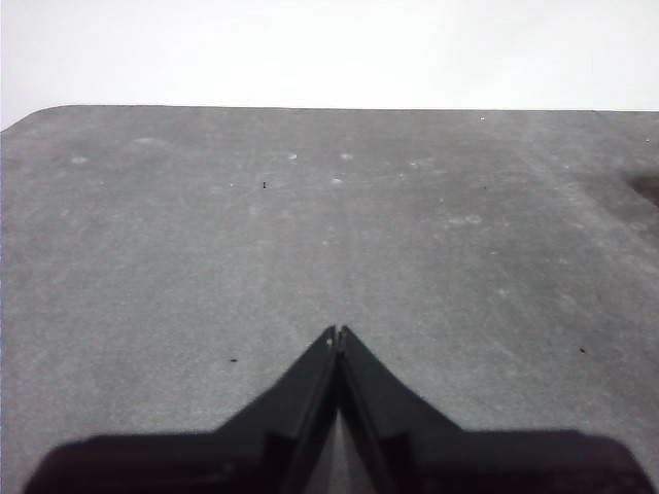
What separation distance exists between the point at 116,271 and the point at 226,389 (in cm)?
14.5

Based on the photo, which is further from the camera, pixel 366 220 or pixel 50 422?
pixel 366 220

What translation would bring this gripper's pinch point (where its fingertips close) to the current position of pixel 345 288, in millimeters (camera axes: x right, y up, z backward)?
(6, -3, -206)

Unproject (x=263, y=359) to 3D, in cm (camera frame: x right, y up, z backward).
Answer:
(-4.4, -6.7, -27.8)

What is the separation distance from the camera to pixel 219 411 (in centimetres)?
24.6

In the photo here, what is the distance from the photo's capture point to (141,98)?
667 millimetres

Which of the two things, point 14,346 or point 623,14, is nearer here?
point 14,346

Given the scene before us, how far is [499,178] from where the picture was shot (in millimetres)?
512

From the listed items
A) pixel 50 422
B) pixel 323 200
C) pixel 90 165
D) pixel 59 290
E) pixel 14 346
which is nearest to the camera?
pixel 50 422

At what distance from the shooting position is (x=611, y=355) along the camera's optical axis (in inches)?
11.58

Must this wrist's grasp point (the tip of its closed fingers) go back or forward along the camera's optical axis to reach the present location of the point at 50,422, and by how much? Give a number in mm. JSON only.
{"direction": "forward", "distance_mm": 104}

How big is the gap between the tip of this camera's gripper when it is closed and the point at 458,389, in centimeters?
15.9

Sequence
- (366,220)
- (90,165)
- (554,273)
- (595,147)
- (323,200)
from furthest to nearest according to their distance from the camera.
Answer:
1. (595,147)
2. (90,165)
3. (323,200)
4. (366,220)
5. (554,273)

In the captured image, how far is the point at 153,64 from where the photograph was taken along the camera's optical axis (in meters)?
0.64

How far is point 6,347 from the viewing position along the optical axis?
27.7 centimetres

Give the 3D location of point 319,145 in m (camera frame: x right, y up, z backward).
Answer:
(-0.022, 0.125, -0.574)

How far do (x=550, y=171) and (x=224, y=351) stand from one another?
42.6 centimetres

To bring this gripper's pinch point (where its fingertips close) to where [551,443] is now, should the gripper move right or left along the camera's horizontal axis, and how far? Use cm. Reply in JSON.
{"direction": "right", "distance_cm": 2.5}

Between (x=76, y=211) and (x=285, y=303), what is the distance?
22.7 cm

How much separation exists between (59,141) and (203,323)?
389 mm

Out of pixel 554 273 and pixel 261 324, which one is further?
pixel 554 273

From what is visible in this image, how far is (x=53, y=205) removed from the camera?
423mm

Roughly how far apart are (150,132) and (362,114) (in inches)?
11.33

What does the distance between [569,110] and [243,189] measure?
1.779 ft

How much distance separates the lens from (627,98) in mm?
719

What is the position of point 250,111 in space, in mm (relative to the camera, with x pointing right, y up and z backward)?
(-124, 195, -671)

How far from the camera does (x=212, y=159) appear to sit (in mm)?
524
